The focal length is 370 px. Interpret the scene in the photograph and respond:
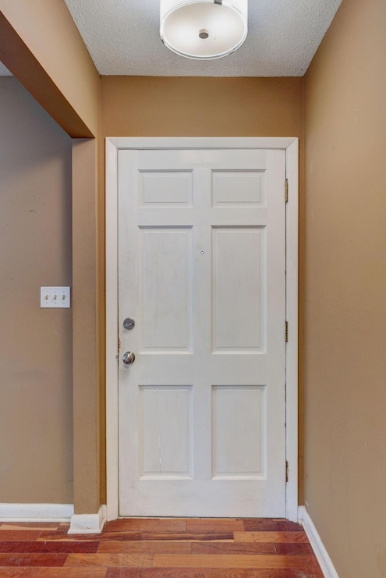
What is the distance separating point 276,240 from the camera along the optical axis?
1865 mm

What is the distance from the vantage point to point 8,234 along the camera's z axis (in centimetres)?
189

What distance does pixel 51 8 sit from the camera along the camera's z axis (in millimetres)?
1238

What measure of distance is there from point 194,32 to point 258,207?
0.85 meters

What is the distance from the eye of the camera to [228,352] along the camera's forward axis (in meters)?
1.90

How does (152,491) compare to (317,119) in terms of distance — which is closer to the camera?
(317,119)

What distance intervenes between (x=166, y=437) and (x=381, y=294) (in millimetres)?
1328

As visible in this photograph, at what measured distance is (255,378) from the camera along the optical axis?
1902 mm

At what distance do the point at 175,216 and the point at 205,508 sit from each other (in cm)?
150

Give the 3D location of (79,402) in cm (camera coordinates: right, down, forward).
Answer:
(-55, 55, 184)

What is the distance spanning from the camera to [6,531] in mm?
1870

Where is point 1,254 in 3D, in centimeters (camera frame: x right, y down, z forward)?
(-98, -18, 189)

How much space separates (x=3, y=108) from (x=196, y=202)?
109 centimetres

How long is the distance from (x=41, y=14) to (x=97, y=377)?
1.49 metres

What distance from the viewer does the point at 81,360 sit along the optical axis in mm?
1835

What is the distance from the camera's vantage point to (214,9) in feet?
3.77

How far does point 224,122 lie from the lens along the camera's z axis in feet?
6.01

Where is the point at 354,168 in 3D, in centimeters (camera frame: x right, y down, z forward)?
(57, -43, 127)

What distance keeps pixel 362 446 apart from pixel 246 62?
169cm
